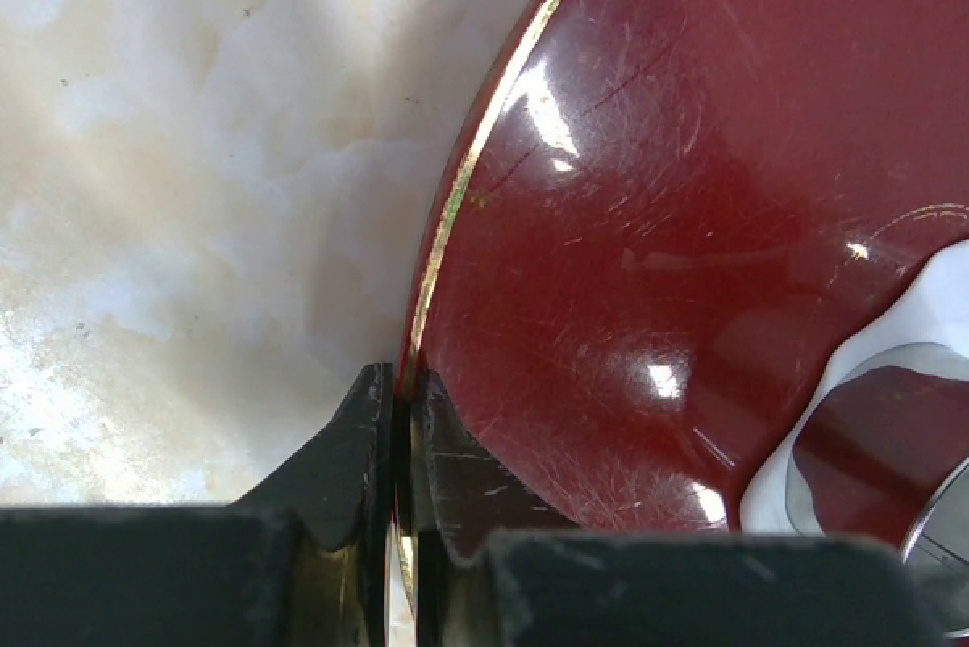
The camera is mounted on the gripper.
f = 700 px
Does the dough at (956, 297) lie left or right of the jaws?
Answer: right
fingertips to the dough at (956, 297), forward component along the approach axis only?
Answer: 3.3cm
